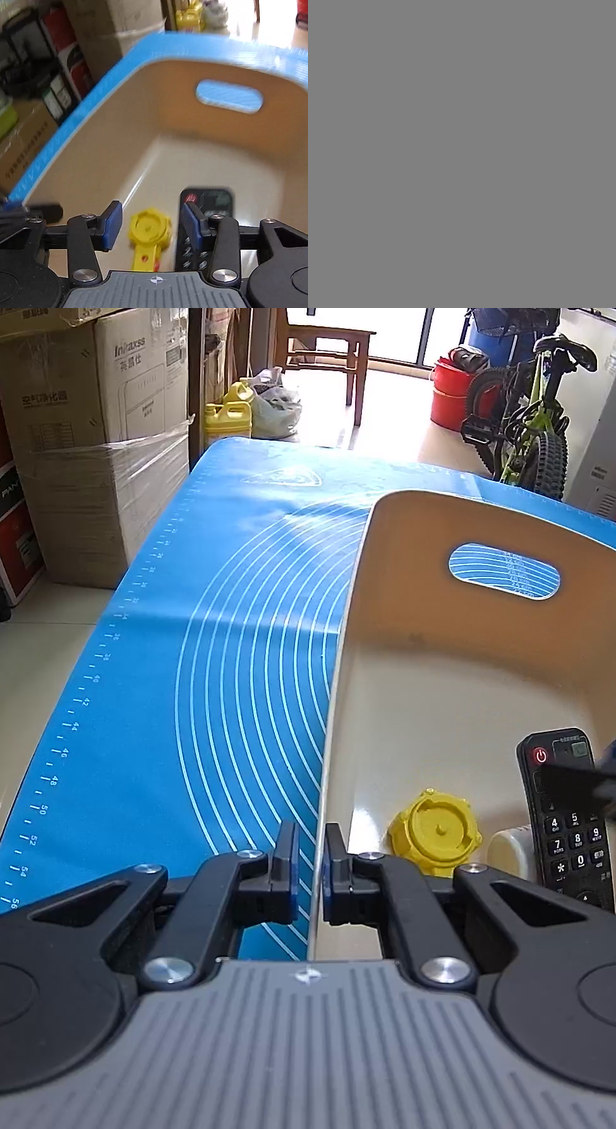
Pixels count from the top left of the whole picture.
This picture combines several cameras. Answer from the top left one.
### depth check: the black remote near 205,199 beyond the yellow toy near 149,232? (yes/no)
no

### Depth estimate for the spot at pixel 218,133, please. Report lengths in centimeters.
30.4 centimeters

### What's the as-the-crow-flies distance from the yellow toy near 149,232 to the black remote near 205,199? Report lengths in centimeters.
7.1 centimeters

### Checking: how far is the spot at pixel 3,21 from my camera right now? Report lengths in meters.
0.646 meters

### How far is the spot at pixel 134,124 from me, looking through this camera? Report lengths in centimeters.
28.0 centimeters

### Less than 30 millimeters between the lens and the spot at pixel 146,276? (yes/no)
no

